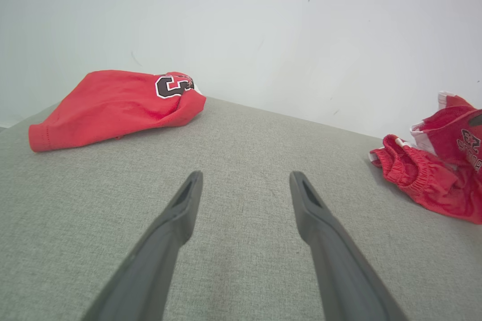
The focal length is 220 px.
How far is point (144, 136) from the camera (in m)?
0.28
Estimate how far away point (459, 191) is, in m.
0.29
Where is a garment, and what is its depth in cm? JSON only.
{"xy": [450, 180], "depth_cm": 27.8}
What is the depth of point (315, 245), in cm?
7.4
